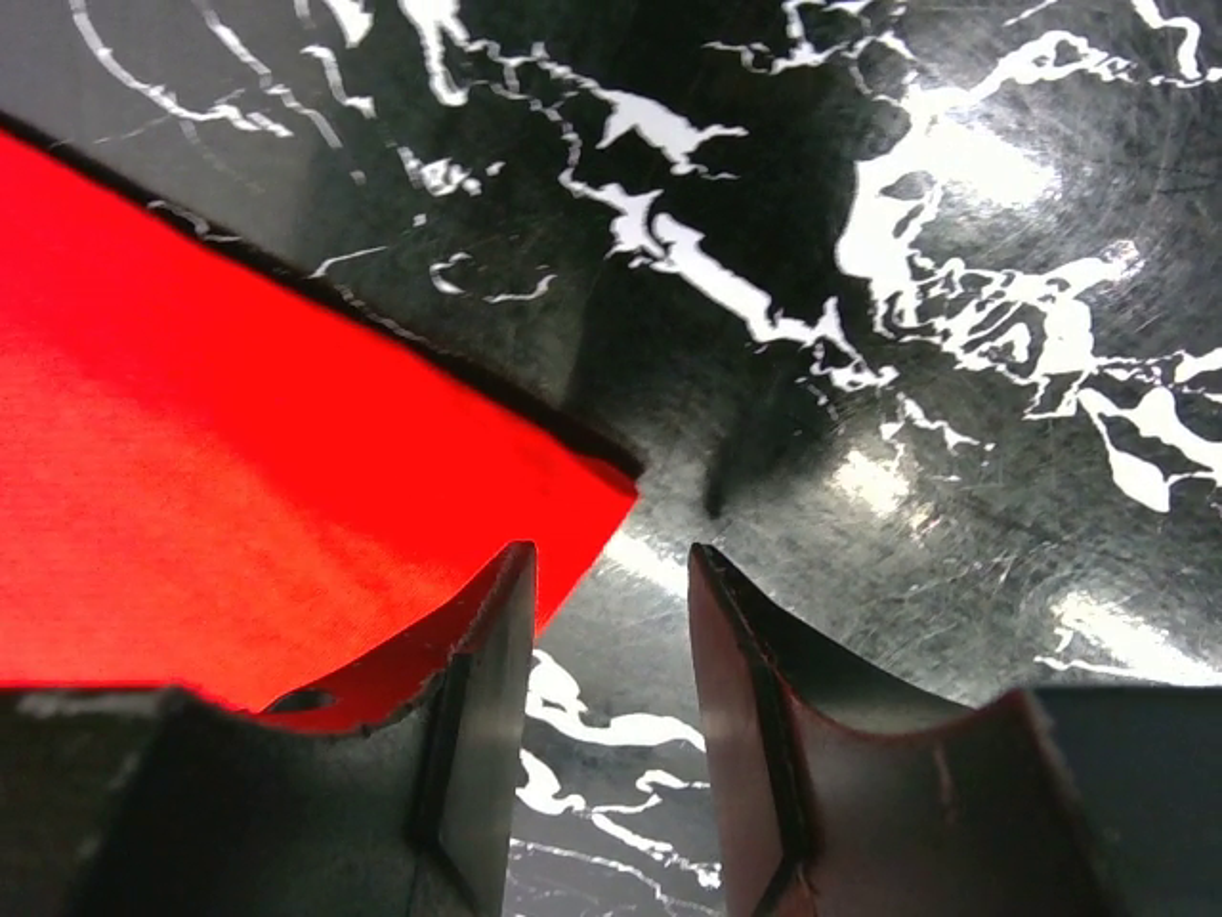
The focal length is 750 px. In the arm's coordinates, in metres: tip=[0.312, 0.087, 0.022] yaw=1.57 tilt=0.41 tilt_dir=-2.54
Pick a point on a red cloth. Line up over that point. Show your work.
Red cloth: at (249, 486)
Where the gripper would land: (624, 527)
Gap right in the picture ≈ -0.090 m
Gap up in the picture ≈ 0.000 m
Picture right, in the arm's axes = (cos(yaw), sin(yaw)) = (cos(1.57), sin(1.57)) = (0.001, 1.000)
Picture up, in the arm's axes = (-sin(yaw), cos(yaw)) = (-1.000, 0.001)
Move = gap right * picture right + gap up * picture up = -0.090 * (0.001, 1.000) + 0.000 * (-1.000, 0.001) = (0.000, -0.090) m
Goal = tip + move = (0.312, 0.087) + (0.000, -0.090) = (0.312, -0.003) m
Distance to move = sqrt(0.000^2 + (-0.090)^2) = 0.090 m
Lined up before the move (within 0.02 m)? 0.090 >= 0.02, so no
